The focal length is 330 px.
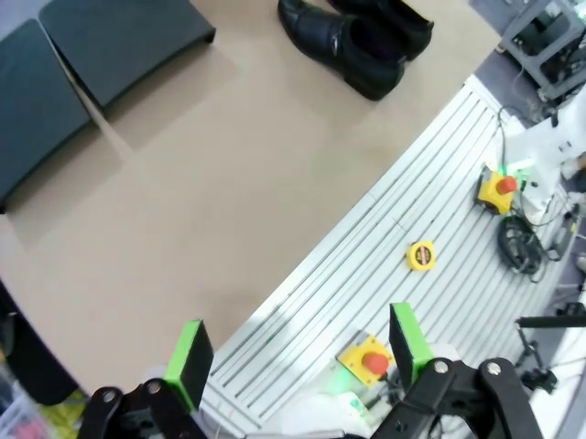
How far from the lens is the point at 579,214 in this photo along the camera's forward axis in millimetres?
786

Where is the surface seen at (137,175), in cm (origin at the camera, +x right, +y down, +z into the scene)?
(-23.1, -7.4, 45.4)

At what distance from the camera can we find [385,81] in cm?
49.2

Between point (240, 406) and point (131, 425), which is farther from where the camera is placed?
point (240, 406)

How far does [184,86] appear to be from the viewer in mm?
490

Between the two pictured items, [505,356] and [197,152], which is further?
[505,356]

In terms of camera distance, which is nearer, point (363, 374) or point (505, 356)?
point (363, 374)

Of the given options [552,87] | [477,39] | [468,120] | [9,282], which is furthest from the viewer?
[552,87]

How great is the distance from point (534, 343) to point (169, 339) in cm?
72.8

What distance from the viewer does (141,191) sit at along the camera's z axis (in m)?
0.45

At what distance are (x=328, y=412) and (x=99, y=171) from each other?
0.54 m

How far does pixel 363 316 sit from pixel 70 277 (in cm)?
52.4

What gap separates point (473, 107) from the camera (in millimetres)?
774

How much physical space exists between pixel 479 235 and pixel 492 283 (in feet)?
0.40

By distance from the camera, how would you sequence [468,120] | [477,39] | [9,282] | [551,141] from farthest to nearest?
[468,120]
[477,39]
[551,141]
[9,282]

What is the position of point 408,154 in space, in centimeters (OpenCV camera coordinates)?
(25.7, -15.9, 70.3)

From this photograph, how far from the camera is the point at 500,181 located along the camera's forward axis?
25.73 inches

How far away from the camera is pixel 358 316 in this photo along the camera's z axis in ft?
2.05

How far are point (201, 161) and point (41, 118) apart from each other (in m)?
0.26

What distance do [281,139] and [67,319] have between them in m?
0.43

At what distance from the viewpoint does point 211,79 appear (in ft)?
1.64

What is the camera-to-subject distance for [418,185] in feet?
2.29

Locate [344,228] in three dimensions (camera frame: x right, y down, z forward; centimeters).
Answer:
(10.0, 0.6, 64.8)
